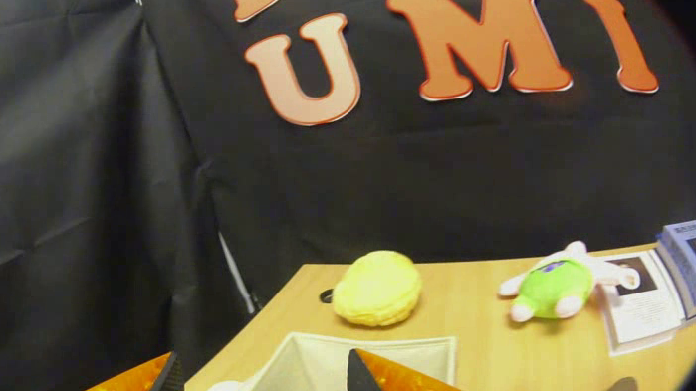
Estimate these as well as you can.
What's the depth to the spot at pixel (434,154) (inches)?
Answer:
Estimated at 29.8 in.
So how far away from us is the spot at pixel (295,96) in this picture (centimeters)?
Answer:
83.5 cm.
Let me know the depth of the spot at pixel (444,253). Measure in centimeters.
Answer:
About 81.8 cm.
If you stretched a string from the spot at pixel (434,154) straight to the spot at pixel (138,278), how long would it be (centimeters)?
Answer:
It's about 86.4 cm.
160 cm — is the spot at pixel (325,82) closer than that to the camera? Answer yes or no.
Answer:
yes
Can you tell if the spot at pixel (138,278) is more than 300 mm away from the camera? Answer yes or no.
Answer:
yes
